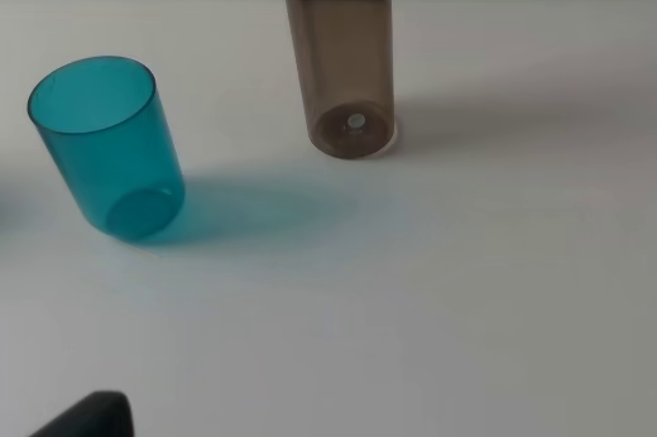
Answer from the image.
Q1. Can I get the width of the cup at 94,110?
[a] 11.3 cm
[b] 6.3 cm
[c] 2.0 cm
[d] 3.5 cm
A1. b

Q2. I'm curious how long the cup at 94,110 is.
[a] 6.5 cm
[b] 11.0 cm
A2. b

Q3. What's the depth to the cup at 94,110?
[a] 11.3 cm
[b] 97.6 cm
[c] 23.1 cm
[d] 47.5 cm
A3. d

